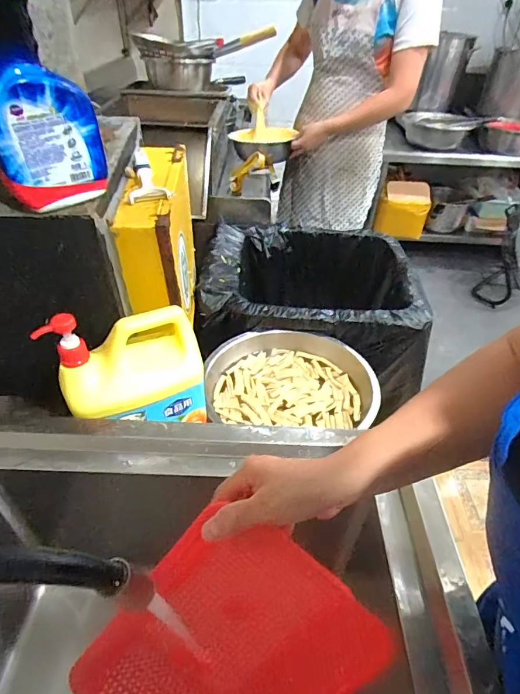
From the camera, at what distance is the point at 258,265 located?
1.232 meters

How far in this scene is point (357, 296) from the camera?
1257 mm

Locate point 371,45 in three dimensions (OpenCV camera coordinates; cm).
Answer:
(32.6, -87.3, 127.2)

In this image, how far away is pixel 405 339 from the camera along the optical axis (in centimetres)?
91.8

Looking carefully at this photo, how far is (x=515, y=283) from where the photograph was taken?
2326mm

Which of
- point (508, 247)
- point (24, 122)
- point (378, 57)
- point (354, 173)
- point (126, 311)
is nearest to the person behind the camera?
point (24, 122)

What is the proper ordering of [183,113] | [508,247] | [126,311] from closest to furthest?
1. [126,311]
2. [183,113]
3. [508,247]

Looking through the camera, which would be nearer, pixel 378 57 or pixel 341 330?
pixel 341 330

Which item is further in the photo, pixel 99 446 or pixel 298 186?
pixel 298 186

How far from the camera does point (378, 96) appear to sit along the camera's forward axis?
1.299 meters

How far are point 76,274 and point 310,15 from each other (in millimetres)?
1351

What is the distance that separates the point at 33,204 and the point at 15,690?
2.211ft

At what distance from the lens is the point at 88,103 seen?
0.520 metres

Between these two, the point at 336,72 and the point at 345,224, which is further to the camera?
the point at 345,224

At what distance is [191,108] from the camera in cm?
173.9

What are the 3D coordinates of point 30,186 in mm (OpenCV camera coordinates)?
(-279, -193, 519)

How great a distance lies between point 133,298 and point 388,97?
108.6cm

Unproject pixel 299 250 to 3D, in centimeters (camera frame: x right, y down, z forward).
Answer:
(11.3, -27.6, 123.5)

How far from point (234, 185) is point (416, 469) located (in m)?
1.288

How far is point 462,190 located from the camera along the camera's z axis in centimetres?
245.5

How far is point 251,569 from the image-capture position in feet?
1.376

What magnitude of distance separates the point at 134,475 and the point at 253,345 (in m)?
0.450

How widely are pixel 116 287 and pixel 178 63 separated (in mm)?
1349
